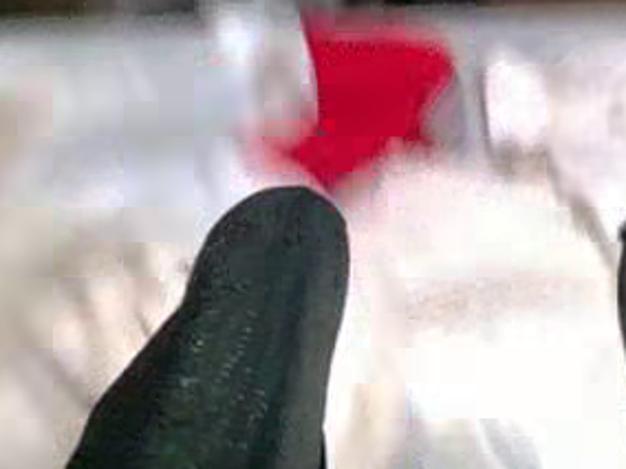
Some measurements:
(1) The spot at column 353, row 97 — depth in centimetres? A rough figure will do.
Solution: 41
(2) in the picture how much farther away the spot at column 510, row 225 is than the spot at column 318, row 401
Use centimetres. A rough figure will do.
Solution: 26
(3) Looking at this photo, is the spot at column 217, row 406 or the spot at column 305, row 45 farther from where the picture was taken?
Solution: spot at column 305, row 45
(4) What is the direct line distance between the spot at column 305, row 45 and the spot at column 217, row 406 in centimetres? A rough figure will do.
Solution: 38
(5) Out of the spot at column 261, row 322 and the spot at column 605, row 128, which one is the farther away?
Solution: spot at column 605, row 128
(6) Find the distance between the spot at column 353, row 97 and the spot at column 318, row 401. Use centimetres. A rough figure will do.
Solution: 35
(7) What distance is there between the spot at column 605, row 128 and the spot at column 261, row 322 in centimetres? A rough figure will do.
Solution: 40
